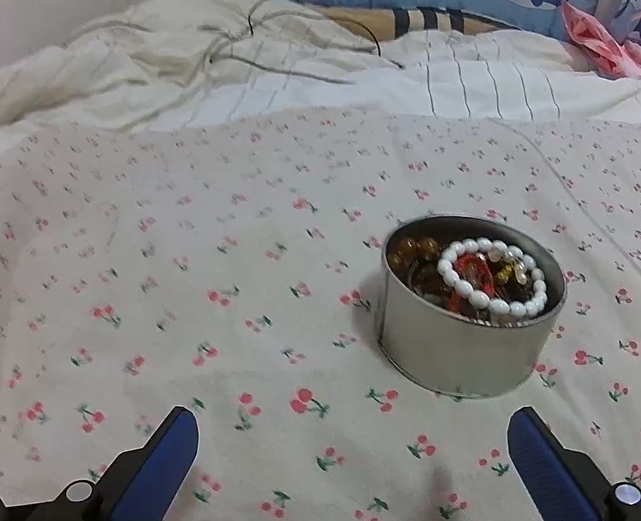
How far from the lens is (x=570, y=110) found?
0.49m

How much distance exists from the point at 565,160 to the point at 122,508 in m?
0.43

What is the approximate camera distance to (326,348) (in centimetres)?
18.8

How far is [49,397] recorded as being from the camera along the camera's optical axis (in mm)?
161

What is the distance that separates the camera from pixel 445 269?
18.2 centimetres

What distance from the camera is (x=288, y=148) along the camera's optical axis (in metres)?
0.38

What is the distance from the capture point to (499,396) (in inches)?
6.30

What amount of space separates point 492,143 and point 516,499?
0.34 meters

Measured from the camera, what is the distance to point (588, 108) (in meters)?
0.49

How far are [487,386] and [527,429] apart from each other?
75mm

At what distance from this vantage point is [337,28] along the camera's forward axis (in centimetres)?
74.3

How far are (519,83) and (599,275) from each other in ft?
1.42

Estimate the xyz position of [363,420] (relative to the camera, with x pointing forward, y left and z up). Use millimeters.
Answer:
(155, -18, -68)

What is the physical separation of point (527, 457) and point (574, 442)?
78 mm

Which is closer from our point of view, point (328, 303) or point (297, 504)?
point (297, 504)

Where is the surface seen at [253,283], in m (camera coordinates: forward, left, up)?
(0.220, 0.039, -0.013)

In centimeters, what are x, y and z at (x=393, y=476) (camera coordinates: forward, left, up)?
(13.5, -2.8, -8.5)

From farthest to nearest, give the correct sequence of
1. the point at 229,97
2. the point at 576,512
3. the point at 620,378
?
the point at 229,97 > the point at 620,378 > the point at 576,512

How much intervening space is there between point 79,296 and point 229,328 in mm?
115

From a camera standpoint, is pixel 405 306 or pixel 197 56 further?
pixel 197 56

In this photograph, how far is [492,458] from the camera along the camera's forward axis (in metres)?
0.13

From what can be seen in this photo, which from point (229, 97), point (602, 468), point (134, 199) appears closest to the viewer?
point (602, 468)

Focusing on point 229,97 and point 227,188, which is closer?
point 227,188
